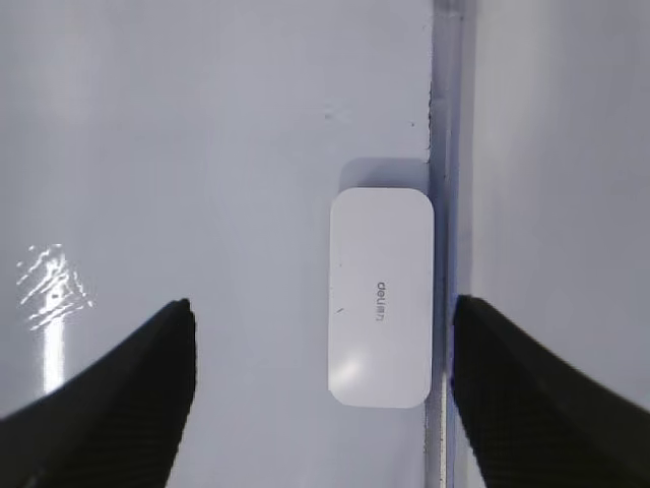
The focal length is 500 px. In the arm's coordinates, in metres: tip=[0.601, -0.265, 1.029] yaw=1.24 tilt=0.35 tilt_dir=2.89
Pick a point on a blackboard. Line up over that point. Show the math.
Blackboard: pixel (204, 153)
Where the gripper would land: (325, 243)
Gap right in the image ≈ -0.079 m
Gap up in the image ≈ 0.057 m
Image right, in the arm's axes = (cos(yaw), sin(yaw)) = (cos(1.24), sin(1.24)) = (0.325, 0.946)
Image up, in the arm's axes = (-sin(yaw), cos(yaw)) = (-0.946, 0.325)
Move = gap right × image right + gap up × image up = -0.079 × (0.325, 0.946) + 0.057 × (-0.946, 0.325) = (-0.080, -0.056) m
Target = tip + move = (0.601, -0.265) + (-0.080, -0.056) = (0.521, -0.321) m
Distance to move = √((-0.080)² + (-0.056)²) = 0.098 m
Lined up to begin with (within 0.02 m)? 0.098 ≥ 0.02, so no
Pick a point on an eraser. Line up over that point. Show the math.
Eraser: pixel (381, 297)
Where the gripper would land: (325, 243)
Gap right in the image ≈ 0.034 m
Gap up in the image ≈ -0.033 m
Image right, in the arm's axes = (cos(yaw), sin(yaw)) = (cos(1.24), sin(1.24)) = (0.325, 0.946)
Image up, in the arm's axes = (-sin(yaw), cos(yaw)) = (-0.946, 0.325)
Move = gap right × image right + gap up × image up = 0.034 × (0.325, 0.946) + (-0.033) × (-0.946, 0.325) = (0.042, 0.021) m
Target = tip + move = (0.601, -0.265) + (0.042, 0.021) = (0.643, -0.244) m
Distance to move = √(0.042² + 0.021²) = 0.047 m
Lined up to begin with (within 0.02 m)? 0.047 ≥ 0.02, so no
